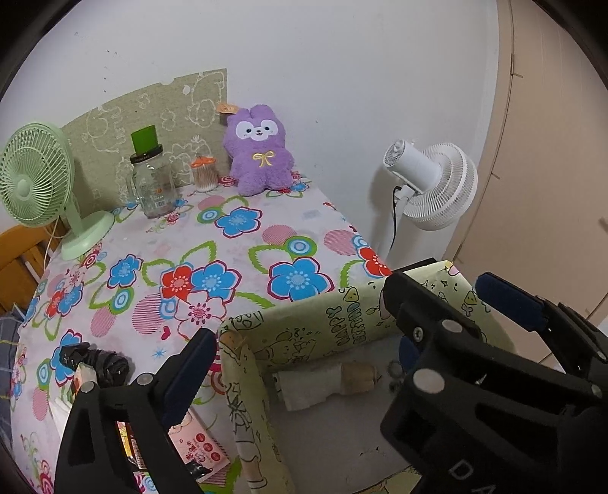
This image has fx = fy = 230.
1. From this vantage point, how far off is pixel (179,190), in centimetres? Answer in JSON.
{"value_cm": 49.3}
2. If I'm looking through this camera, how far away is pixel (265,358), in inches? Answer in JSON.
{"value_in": 6.7}
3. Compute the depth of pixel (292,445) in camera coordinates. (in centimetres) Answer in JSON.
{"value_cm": 14.9}
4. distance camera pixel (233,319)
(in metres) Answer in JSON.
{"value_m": 0.134}
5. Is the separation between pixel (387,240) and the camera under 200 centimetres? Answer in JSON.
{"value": true}
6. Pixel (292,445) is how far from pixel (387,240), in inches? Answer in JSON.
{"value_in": 27.2}
